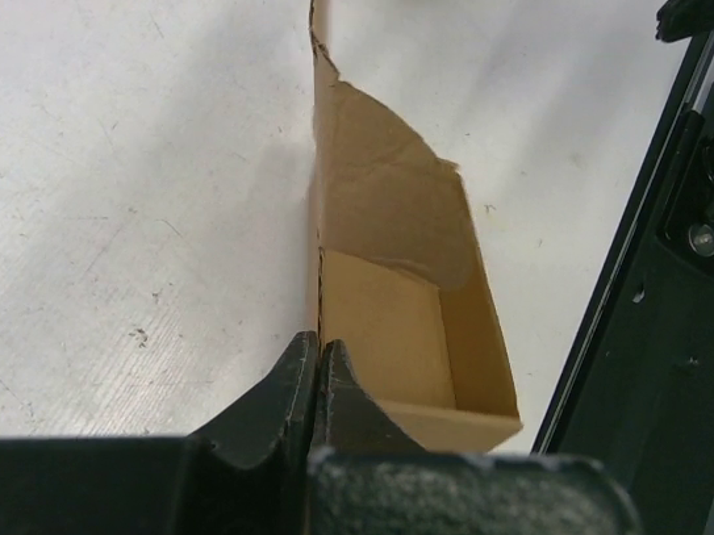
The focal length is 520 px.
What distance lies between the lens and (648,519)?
36.7 centimetres

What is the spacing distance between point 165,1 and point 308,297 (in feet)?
0.767

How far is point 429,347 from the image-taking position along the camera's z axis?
294 millimetres

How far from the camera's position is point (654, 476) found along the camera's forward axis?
378mm

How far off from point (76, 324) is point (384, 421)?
272 millimetres

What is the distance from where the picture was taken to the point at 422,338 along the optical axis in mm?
298

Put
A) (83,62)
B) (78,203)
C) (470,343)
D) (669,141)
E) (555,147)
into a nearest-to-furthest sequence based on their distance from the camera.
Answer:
1. (470,343)
2. (78,203)
3. (83,62)
4. (555,147)
5. (669,141)

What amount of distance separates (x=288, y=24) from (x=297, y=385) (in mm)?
356

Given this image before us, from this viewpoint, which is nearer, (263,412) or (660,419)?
(263,412)

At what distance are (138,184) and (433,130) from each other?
0.714 ft

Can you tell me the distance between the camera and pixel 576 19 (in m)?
0.476

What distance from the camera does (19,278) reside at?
295mm

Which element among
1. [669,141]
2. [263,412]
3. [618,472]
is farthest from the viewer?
[669,141]

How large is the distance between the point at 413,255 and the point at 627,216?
21.9cm

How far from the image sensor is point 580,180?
43.0 centimetres

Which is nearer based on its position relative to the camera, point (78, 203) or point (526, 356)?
point (78, 203)

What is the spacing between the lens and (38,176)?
1.024 ft

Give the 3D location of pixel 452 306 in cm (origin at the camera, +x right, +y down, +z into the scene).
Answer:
(5.6, 2.3, 30.5)

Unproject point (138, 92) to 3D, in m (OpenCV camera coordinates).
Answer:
(-0.146, -0.117, 0.344)

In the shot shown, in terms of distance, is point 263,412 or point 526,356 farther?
point 526,356

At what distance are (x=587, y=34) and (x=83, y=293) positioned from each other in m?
0.464

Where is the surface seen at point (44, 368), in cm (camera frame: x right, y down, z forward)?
(-18.0, 5.8, 28.6)

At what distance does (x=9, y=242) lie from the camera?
298 millimetres
